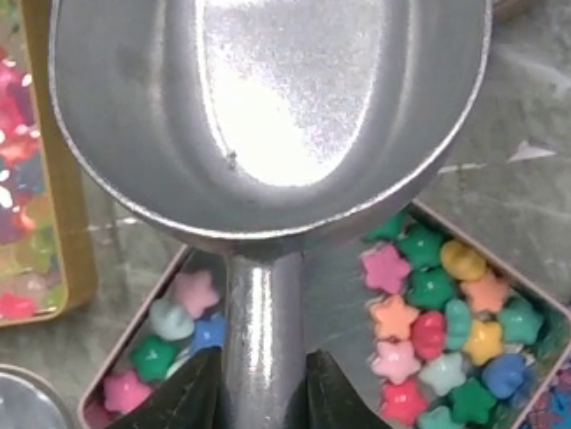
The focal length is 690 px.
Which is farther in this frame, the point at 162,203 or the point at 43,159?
the point at 43,159

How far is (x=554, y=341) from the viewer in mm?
328

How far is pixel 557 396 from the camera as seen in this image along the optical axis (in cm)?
35.2

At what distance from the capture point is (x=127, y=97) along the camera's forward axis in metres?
0.148

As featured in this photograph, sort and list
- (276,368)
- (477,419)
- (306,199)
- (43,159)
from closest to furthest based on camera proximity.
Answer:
(276,368)
(306,199)
(43,159)
(477,419)

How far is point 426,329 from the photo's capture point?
33.6cm

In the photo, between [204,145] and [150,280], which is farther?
[150,280]

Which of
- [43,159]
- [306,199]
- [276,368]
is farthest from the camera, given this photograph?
[43,159]

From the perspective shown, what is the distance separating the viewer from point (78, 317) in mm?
355

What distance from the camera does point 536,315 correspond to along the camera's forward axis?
1.126ft

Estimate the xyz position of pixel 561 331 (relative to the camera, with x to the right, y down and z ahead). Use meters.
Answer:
(0.132, 0.056, 0.327)

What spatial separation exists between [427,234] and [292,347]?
0.759ft

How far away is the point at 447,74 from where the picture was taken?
140 mm

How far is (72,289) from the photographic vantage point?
0.315 m

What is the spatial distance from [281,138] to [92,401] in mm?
225

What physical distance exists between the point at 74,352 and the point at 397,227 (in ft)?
0.583

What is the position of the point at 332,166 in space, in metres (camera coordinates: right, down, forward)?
(0.011, -0.010, 0.155)

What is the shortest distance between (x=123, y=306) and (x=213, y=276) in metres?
0.052

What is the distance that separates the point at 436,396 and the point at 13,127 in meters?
0.250

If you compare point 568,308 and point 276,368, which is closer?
point 276,368

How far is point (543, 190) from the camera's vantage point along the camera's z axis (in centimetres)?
36.0

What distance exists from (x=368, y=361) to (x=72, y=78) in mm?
250

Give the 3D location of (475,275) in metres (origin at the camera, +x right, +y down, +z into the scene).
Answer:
(0.093, 0.030, 0.339)
